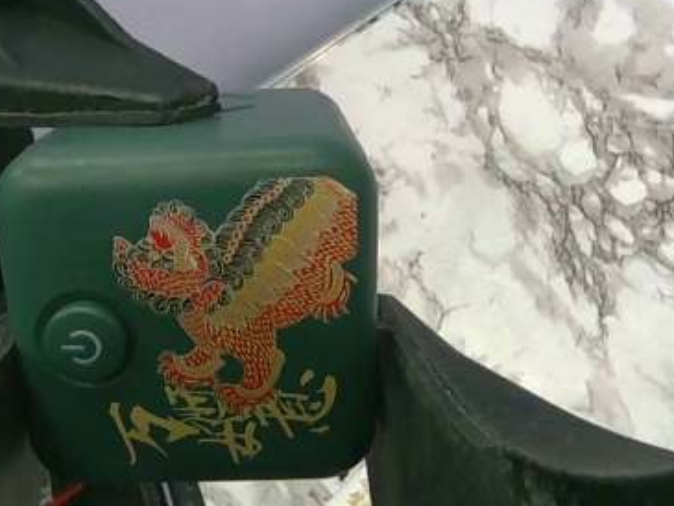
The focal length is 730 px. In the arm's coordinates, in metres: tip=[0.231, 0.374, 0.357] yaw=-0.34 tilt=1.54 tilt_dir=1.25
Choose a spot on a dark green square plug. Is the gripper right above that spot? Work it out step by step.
Dark green square plug: pixel (189, 265)
Going straight down, the gripper lands at: (221, 310)
Error right in the picture ≈ 0.016 m (as if seen from straight overhead; perspective puts the point's pixel left of the landing spot)
Error up in the picture ≈ -0.018 m (as if seen from straight overhead; perspective puts the point's pixel above the landing spot)
Picture right, in the arm's axes = (cos(yaw), sin(yaw)) = (cos(-0.34), sin(-0.34)) = (0.943, -0.333)
Picture up, in the arm's axes = (-sin(yaw), cos(yaw)) = (0.333, 0.943)
Move = error right · picture right + error up · picture up = 0.016 · (0.943, -0.333) + (-0.018) · (0.333, 0.943) = (0.009, -0.022) m
Target = tip + move = (0.231, 0.374) + (0.009, -0.022) = (0.240, 0.352) m
Length of the move = √(0.009² + (-0.022)²) = 0.024 m
Lined up (within 0.02 m)? 0.024 ≥ 0.02, so no
